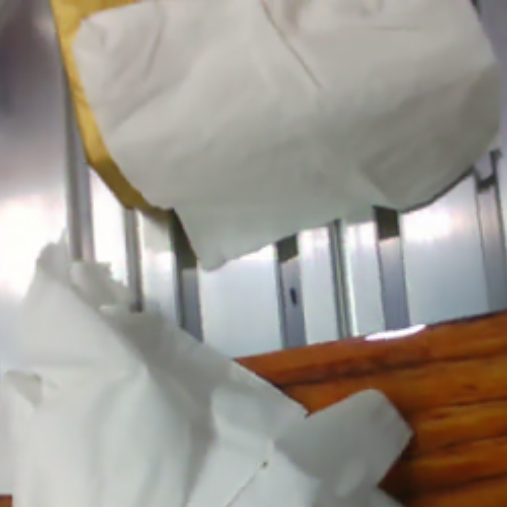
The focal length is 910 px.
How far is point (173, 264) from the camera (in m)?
0.353
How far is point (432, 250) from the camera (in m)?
0.347
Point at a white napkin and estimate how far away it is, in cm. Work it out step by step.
Location: (293, 112)
Endpoints: (112, 154), (484, 40)
Apparent size = sqrt((484 - 112)^2 + (154 - 40)^2) = 389 px
True size: about 12.8 cm
Depth = focal length * true size / apparent size = 910 * 12.8 / 389 = 29.9 cm
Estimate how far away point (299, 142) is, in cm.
30.9
